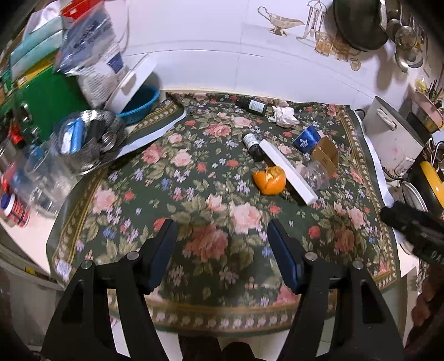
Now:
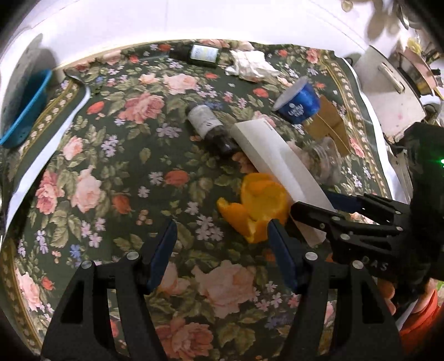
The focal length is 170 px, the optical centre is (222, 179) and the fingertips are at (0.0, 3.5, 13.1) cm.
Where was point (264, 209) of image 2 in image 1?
[273, 176]
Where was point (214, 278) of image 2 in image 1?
[239, 209]
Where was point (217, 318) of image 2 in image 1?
[234, 232]
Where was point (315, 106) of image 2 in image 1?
[315, 140]
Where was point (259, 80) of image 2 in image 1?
[288, 126]
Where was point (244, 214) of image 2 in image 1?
[264, 177]
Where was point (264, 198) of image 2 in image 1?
[273, 172]
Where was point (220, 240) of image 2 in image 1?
[247, 193]
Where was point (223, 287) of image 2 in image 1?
[243, 215]
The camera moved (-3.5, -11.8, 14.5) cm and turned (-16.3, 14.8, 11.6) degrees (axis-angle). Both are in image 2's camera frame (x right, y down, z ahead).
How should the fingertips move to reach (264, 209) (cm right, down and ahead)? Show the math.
Same point in image 1: (273, 176)
Lens distortion: small
With the camera's turn undone = (273, 176) rotated by (16.3, -14.8, -11.6) degrees = (222, 121)
Shift in y = 121 - 209 = -88 px
Pixels from centre = 121 - 179 = -58 px
Depth = (focal length * move down - pixels from centre * move ahead) / shift = (170 * (-11.8) - (-58) * 14.5) / (-88) = (-2006 - (-841)) / (-88) = -1165 / (-88) = 13.2 cm
Right of the camera = (x - centre x) * depth / focal length = (264 - 222) * 13.2 / 170 = 3.3 cm
Down from the camera = (y - centre y) * depth / focal length = (209 - 179) * 13.2 / 170 = 2.3 cm
From the fingertips = (right, down, depth) - fingertips = (3.3, 2.3, 13.2) - (0.0, 3.5, 13.1) = (3.3, -1.2, 0.1) cm
If I closed now, would that point be between the fingertips? maybe
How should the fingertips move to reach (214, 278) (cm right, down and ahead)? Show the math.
Same point in image 1: (239, 209)
Lens distortion: too large to triangulate
Depth by eye ≈ 13.3 cm
Right of the camera ≈ -0.7 cm
Down from the camera ≈ 8.8 cm
From the fingertips = (right, down, depth) - fingertips = (-0.7, 8.8, 13.3) - (0.0, 3.5, 13.1) = (-0.7, 5.3, 0.2) cm
If I closed now, would that point be between the fingertips? no
